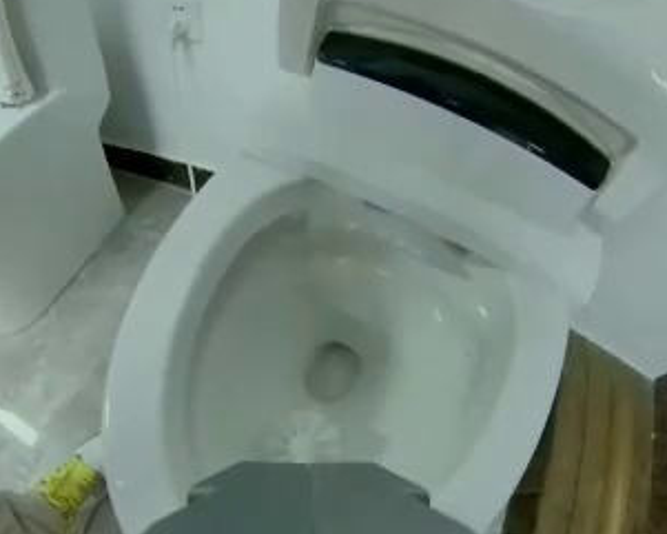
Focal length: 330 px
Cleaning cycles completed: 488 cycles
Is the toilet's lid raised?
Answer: Yes, the lid is raised.
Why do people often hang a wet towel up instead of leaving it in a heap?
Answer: Hanging it up lets air reach more of the towel so it dries faster.
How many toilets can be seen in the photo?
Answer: There is one toilet in the photo.
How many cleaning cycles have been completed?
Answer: 488 cleaning cycles have been completed.
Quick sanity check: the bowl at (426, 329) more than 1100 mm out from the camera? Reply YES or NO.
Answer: NO
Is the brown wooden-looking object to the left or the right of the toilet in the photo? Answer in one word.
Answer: Right
